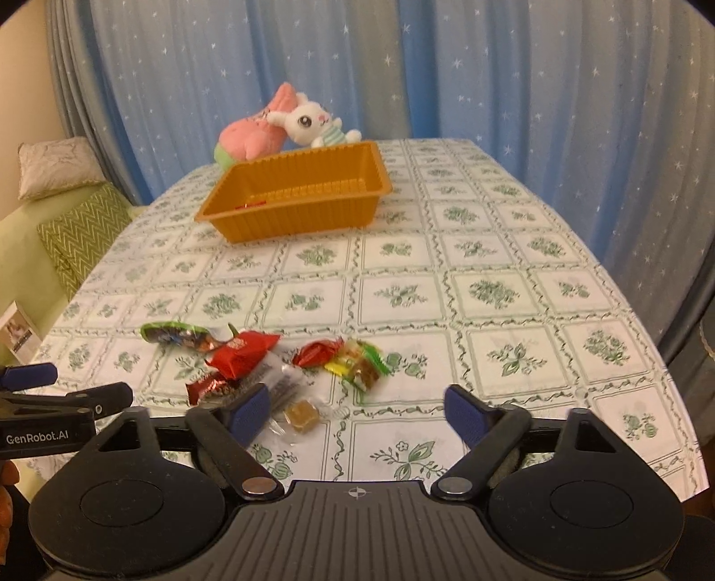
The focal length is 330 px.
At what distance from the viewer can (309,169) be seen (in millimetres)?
551

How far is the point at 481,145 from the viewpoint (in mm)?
810

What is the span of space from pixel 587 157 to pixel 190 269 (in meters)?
0.974

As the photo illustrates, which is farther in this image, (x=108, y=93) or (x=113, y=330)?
(x=108, y=93)

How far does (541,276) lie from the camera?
13.38 inches

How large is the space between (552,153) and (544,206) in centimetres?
46.4

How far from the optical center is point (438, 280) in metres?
0.354

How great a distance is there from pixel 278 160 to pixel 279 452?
491 mm

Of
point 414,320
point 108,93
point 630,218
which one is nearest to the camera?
point 414,320

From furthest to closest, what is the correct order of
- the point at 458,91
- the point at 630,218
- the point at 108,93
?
the point at 108,93 → the point at 630,218 → the point at 458,91

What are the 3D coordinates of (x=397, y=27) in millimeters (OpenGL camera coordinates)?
(100, 683, -589)

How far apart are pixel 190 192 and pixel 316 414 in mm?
657

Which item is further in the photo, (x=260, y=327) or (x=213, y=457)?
(x=260, y=327)

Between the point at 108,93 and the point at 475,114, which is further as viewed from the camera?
the point at 108,93

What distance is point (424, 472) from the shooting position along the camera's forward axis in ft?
0.673

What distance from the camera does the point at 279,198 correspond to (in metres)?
0.552

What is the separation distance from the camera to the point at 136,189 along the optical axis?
1.235 meters

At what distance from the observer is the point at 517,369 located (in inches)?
10.12

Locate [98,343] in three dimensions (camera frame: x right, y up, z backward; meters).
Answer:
(-0.332, -0.044, -0.333)

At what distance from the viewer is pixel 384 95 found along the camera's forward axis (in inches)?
28.67

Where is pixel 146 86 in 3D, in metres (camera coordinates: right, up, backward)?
(-0.832, 0.880, -0.902)

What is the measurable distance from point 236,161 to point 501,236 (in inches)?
20.29

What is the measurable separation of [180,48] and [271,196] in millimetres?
847
